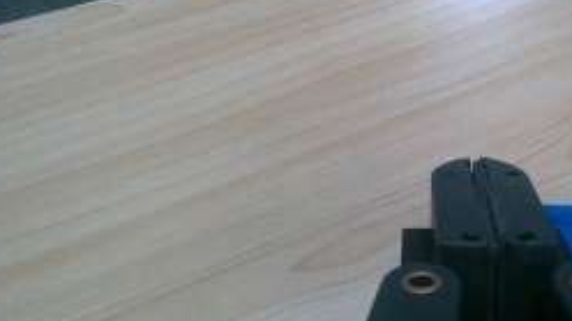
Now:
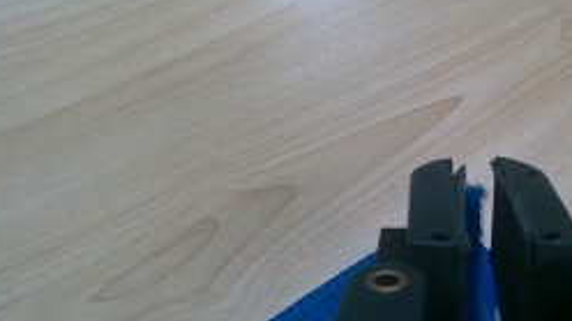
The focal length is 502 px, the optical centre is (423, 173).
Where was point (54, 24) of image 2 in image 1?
out of view
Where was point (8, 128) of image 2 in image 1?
out of view
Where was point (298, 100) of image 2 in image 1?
out of view
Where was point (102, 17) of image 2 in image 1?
out of view
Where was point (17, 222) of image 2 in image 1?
out of view
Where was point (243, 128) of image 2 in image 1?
out of view
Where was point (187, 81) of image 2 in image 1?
out of view
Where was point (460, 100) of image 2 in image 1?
out of view
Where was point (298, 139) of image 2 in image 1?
out of view
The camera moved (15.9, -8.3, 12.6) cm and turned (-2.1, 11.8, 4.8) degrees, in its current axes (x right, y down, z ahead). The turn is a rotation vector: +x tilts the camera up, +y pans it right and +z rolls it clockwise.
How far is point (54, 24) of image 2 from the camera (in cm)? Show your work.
Same point in image 1: out of view, so can't triangulate
Depth by eye ≈ 17.4 cm
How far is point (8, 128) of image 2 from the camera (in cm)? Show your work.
Same point in image 1: out of view, so can't triangulate
Depth by eye ≈ 15.2 cm
